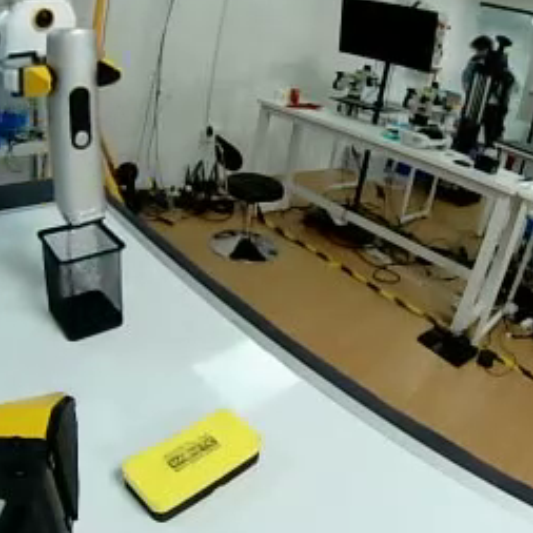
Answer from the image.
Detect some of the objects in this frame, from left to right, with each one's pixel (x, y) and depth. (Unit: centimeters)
1. black mesh pen holder: [81, 262], 37.6 cm
2. yellow whiteboard eraser: [167, 477], 26.0 cm
3. black stool: [249, 190], 213.5 cm

